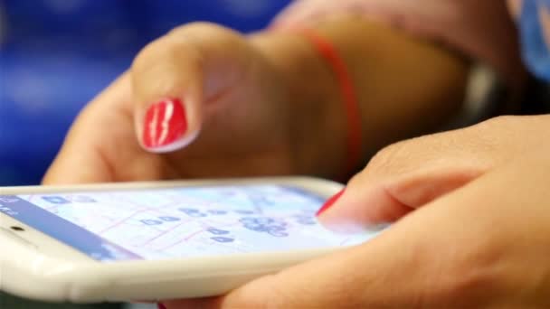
How much is the distance from the red wristband located at 346,98 to pixel 502,124? No need to be exact. About 6 inches, straight-line.
Given the red wristband and pixel 529,234, return the one farther from the camera. The red wristband, it's more distant.
Find the distance between pixel 2,88 and pixel 529,234. No need to be exact. Somewhere around 11 inches.
Between pixel 470,107 and pixel 502,124, which is at greater depth? Pixel 470,107, I'd say.
What depth does the camera see pixel 2,88 at? No need to be exact. 19 inches from the camera.
